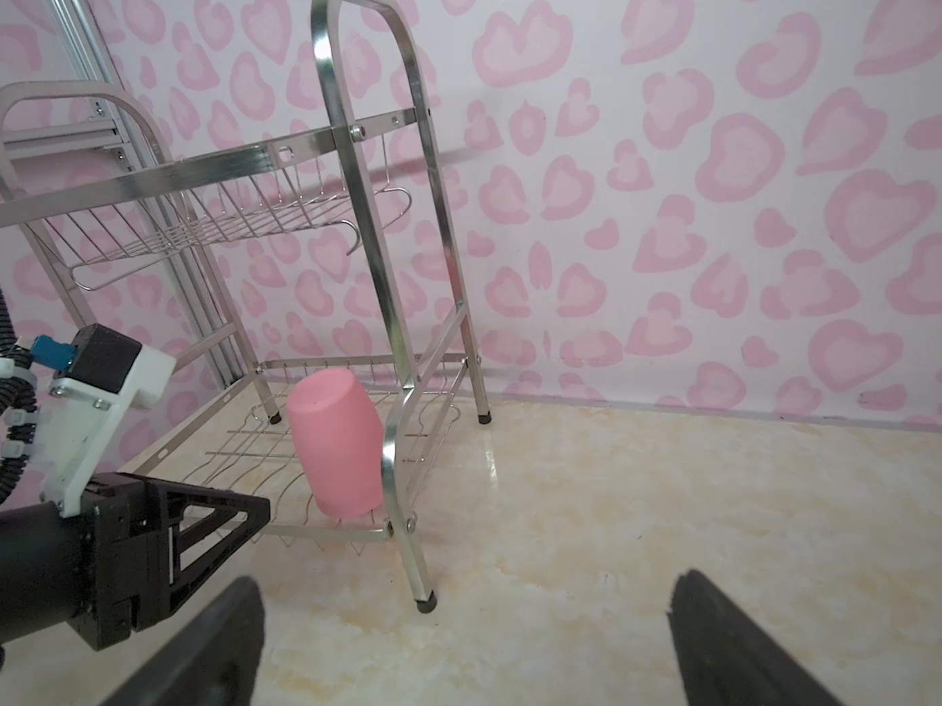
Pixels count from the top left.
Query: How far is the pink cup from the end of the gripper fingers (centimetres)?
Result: 28.4 cm
